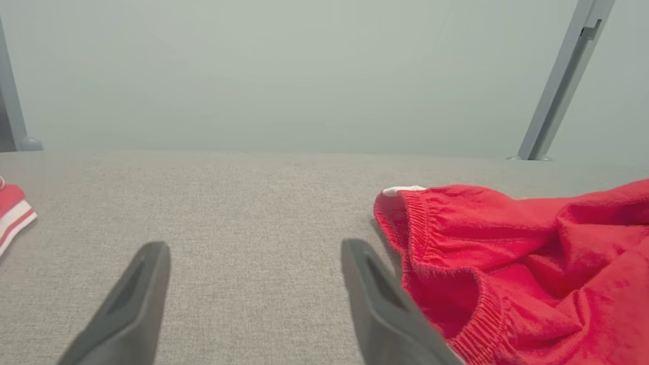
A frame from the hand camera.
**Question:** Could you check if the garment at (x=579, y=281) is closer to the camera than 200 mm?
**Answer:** No.

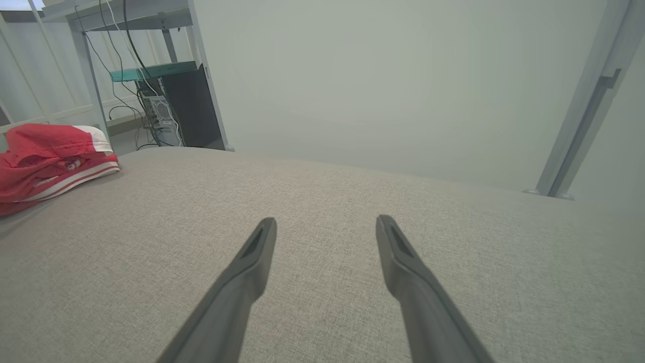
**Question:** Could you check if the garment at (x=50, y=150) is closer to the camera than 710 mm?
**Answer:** Yes.

